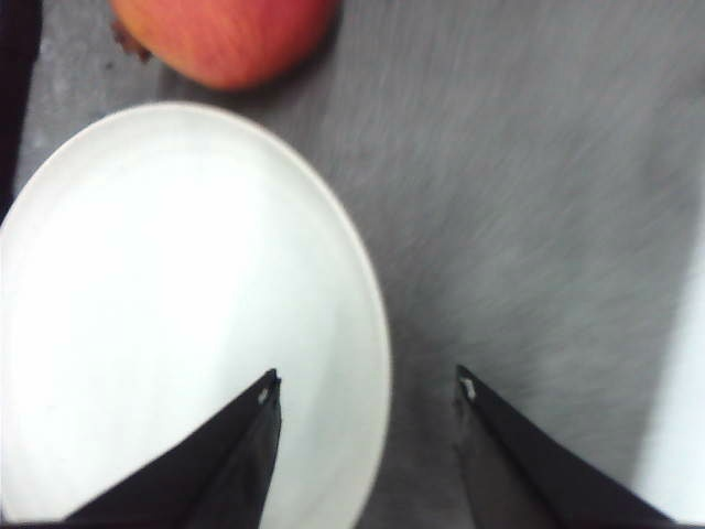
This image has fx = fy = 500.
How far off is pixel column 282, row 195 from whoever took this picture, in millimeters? 204
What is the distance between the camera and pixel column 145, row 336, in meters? 0.233
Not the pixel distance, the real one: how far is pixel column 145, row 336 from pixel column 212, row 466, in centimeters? 16.9
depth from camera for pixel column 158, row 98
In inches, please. 9.3
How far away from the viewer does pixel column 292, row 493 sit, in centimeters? 20.0
